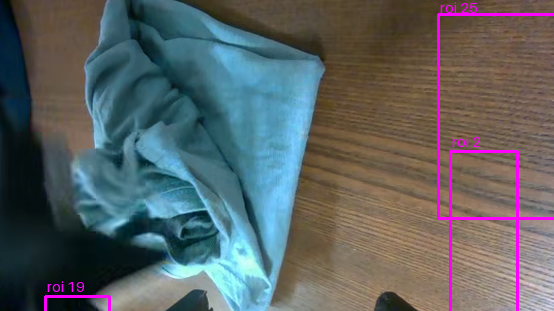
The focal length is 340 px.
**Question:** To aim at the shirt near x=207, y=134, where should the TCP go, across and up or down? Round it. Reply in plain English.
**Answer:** In the wrist camera view, aligning the jaws with the shirt near x=207, y=134 takes a move of 2 inches left and 0 inches up.

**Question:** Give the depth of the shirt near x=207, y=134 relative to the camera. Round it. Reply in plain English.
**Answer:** From where the picture was taken, the shirt near x=207, y=134 is about 9 inches away.

